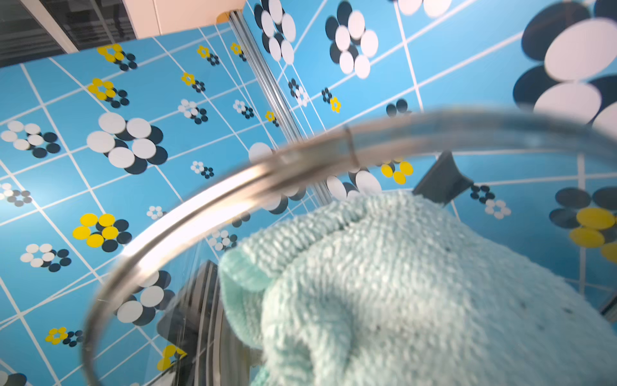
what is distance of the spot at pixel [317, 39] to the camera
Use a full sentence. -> In this image, the depth of the spot at pixel [317, 39] is roughly 20.2 inches.
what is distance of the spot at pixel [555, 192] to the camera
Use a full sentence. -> In this image, the depth of the spot at pixel [555, 192] is roughly 12.4 inches.
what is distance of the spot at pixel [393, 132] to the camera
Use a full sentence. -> In this image, the depth of the spot at pixel [393, 132] is roughly 3.2 inches.
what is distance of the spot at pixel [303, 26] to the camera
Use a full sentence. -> In this image, the depth of the spot at pixel [303, 26] is roughly 20.7 inches.
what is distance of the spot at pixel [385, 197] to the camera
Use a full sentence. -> In this image, the depth of the spot at pixel [385, 197] is roughly 2.8 inches.
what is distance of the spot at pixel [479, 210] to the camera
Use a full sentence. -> In this image, the depth of the spot at pixel [479, 210] is roughly 16.1 inches.
